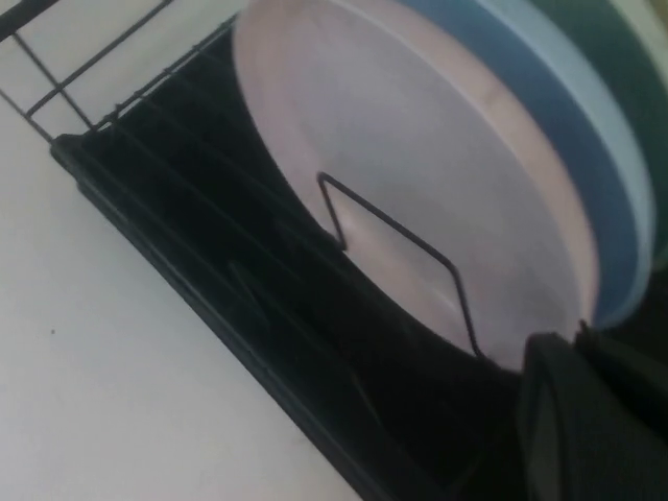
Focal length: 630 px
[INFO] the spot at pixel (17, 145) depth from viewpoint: 51.1cm
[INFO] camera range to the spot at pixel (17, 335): 39.9cm
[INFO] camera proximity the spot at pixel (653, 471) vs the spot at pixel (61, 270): the spot at pixel (653, 471)
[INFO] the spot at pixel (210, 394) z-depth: 35.7cm
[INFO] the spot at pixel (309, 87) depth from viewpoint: 30.3cm
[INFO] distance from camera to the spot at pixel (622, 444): 7.6cm
